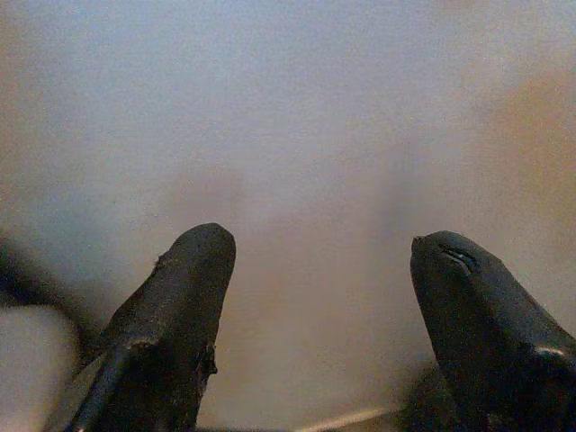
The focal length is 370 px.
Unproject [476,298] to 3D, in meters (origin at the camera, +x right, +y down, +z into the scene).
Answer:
(0.035, 0.016, 0.069)

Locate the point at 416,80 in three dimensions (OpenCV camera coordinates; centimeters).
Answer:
(8.1, -8.7, 23.6)

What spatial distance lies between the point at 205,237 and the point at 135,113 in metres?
0.154

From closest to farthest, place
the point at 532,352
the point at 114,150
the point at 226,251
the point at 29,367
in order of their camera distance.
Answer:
the point at 532,352, the point at 226,251, the point at 29,367, the point at 114,150

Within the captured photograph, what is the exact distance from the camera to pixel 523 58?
240 millimetres

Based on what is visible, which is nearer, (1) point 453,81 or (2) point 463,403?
(2) point 463,403

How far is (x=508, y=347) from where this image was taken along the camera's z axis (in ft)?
0.199

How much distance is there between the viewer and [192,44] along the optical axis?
0.194m

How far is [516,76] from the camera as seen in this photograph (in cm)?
24.8

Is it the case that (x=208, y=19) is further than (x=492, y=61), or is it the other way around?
(x=492, y=61)

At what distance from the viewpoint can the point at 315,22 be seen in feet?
0.658

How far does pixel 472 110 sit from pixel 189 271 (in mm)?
254

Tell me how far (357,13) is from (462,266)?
6.91 inches

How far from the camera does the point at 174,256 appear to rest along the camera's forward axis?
79 millimetres

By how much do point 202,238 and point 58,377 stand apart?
150 millimetres

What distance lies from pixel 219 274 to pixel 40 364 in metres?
0.158

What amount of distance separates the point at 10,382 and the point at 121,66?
169 millimetres

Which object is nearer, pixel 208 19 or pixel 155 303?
pixel 155 303

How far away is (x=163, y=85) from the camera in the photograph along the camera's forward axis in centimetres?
20.5

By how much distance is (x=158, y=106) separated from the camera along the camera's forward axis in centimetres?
21.2

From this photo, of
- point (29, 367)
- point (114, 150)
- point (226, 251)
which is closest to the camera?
point (226, 251)

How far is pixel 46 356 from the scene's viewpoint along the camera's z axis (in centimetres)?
18.7

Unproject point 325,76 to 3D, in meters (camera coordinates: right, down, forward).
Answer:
(0.021, -0.084, 0.223)
